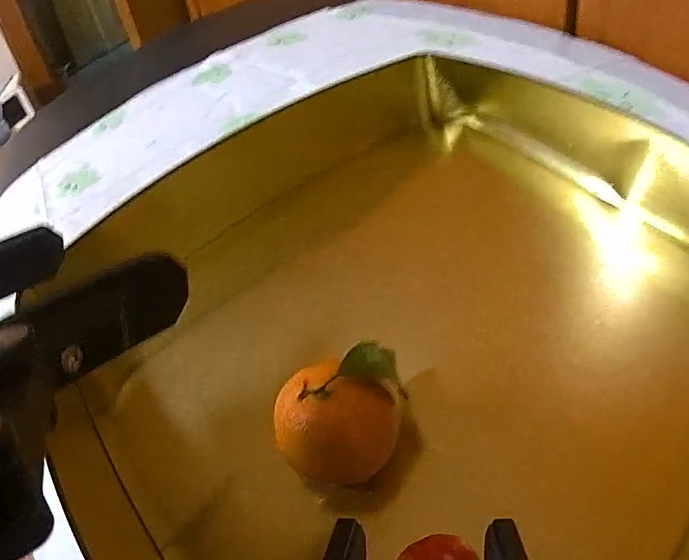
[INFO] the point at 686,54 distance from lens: 14 in
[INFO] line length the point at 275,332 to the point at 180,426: 2 in
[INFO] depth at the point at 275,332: 9 in
